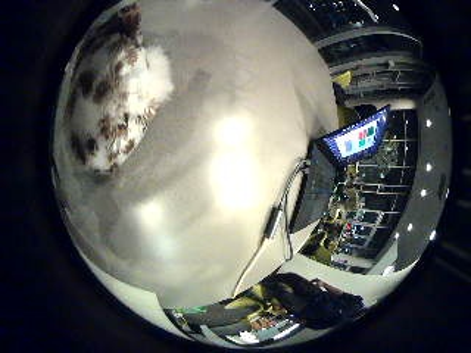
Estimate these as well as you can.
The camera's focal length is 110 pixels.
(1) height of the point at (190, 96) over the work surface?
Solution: Its height is 0.0 centimetres.
